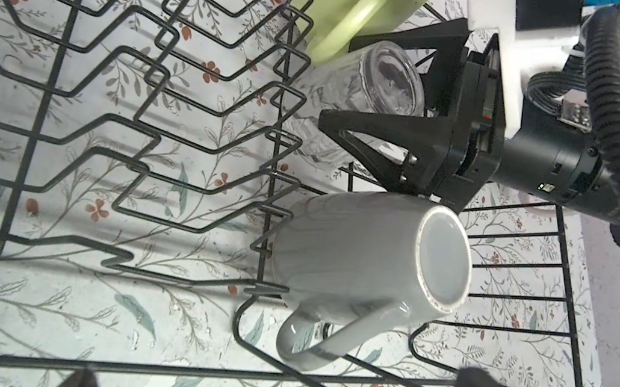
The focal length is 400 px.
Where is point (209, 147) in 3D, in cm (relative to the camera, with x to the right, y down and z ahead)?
(-7.1, -3.1, 27.6)

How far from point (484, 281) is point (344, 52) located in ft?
1.01

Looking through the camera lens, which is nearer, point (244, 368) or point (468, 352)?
point (244, 368)

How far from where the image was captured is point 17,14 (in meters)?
0.21

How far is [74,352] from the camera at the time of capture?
0.21 m

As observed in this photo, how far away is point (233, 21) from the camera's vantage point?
30.2 centimetres

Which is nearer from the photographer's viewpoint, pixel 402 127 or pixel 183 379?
pixel 402 127

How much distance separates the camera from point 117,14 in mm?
246

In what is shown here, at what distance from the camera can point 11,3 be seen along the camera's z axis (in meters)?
0.21

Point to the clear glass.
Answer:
(370,85)

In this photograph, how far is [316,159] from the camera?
0.34m

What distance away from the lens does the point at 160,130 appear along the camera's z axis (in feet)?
0.83

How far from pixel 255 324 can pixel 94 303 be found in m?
0.10

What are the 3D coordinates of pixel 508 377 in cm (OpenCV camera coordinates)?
(21.4, 18.4, 46.7)

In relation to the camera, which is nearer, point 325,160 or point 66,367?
point 66,367

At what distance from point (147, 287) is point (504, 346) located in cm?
40.0

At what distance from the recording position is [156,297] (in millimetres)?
241

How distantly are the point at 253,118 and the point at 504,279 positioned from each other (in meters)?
0.36
